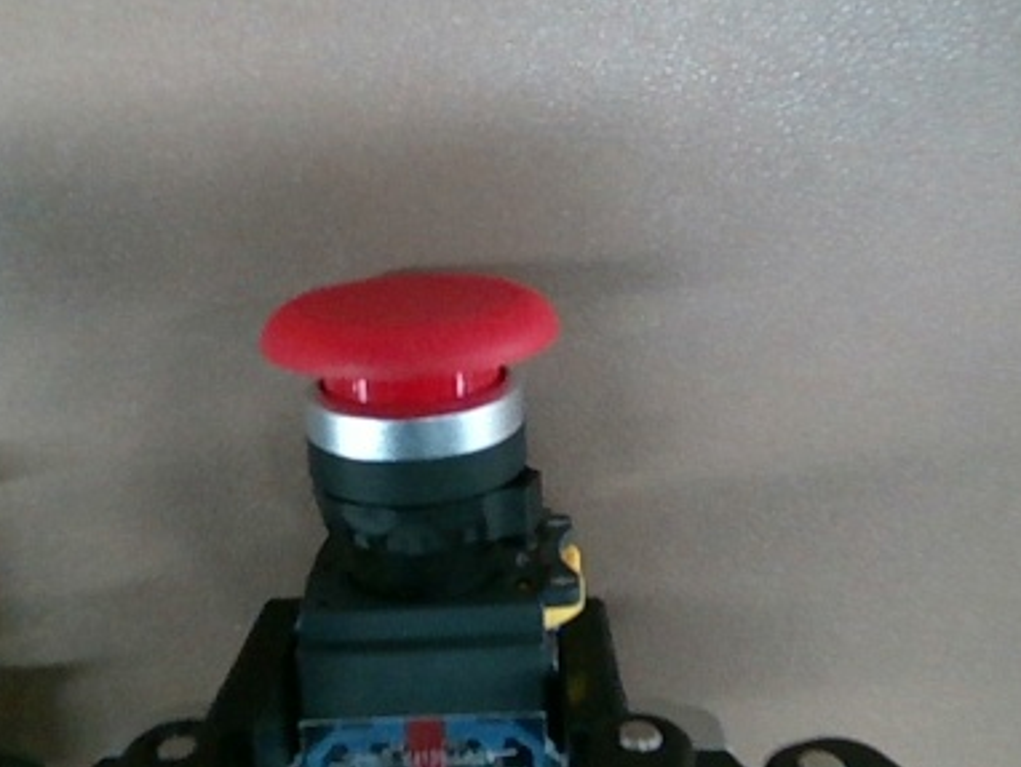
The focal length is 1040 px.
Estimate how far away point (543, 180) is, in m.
0.155
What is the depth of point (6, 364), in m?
0.160
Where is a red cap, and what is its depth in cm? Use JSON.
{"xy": [402, 346], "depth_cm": 13.1}
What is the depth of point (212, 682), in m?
0.167
